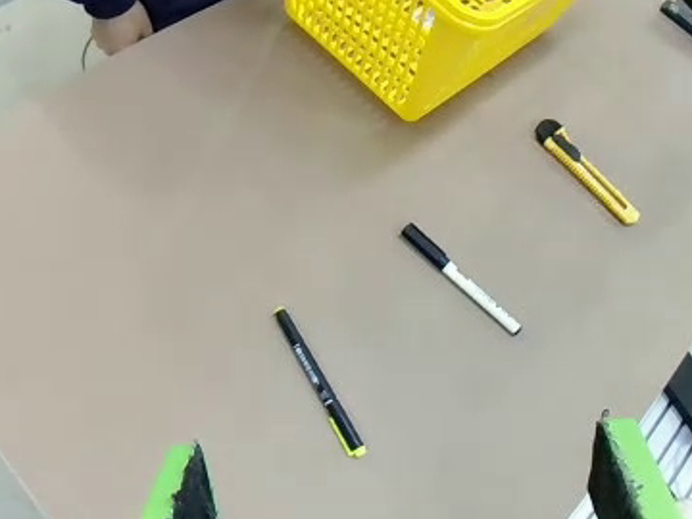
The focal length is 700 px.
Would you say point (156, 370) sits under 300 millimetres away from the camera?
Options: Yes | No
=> No
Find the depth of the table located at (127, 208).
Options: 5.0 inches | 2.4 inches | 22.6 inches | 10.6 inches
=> 22.6 inches
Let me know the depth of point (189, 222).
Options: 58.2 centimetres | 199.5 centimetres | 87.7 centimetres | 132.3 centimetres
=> 58.2 centimetres
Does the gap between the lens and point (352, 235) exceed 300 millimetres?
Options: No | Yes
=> Yes
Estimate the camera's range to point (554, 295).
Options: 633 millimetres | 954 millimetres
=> 633 millimetres
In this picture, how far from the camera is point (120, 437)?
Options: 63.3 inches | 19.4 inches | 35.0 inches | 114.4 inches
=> 19.4 inches
